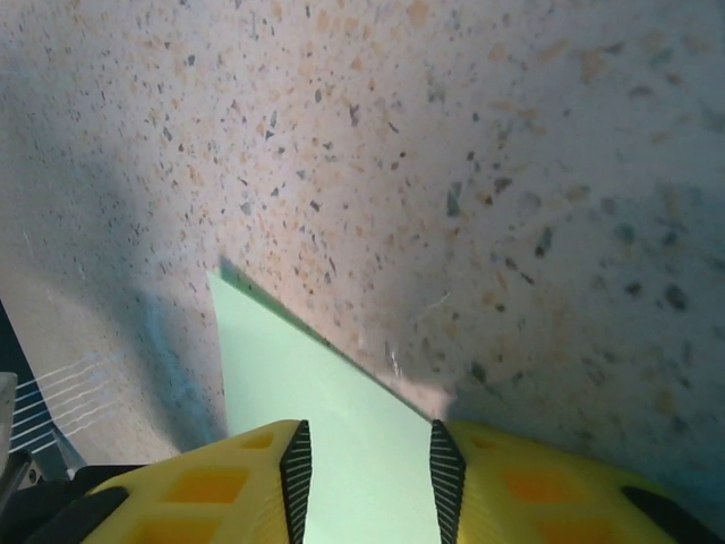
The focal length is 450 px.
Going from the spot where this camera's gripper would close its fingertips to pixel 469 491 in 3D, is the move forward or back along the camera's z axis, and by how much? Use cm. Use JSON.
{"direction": "back", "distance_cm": 2.4}

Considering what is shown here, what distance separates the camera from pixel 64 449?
0.643m

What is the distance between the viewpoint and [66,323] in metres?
0.339

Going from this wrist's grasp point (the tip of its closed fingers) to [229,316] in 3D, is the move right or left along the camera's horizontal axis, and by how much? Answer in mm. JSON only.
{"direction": "left", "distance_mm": 45}

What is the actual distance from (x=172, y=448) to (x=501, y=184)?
24.5cm

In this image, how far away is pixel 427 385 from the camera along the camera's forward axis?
92 millimetres

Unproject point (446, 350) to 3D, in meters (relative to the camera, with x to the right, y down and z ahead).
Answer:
(0.016, 0.014, 0.086)

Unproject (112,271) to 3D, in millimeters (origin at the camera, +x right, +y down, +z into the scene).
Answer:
(-121, -2, 213)

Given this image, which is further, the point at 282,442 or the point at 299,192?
the point at 299,192

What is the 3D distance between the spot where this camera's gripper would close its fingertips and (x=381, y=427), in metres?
0.016

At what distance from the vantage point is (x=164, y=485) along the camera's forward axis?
0.214 feet

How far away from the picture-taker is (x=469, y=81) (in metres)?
0.065

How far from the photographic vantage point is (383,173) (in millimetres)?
82

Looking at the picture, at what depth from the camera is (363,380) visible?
0.107m

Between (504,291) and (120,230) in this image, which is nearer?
(504,291)

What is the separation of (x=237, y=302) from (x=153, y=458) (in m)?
0.210

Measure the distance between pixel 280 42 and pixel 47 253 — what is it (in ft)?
0.970

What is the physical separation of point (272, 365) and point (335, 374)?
0.097 ft

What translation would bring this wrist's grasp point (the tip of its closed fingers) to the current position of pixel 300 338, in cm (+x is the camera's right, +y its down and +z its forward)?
(-1.8, -1.8, 2.6)

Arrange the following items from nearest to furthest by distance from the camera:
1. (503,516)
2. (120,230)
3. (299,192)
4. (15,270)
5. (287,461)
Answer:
(503,516) < (287,461) < (299,192) < (120,230) < (15,270)

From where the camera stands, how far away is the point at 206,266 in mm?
143

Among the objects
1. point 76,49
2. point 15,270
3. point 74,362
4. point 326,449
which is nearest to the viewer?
point 326,449

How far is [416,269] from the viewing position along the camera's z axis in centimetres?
8.4

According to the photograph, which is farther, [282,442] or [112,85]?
[112,85]

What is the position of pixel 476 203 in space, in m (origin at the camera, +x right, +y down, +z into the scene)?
(0.018, -0.012, 0.071)

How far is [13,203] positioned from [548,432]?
390 mm
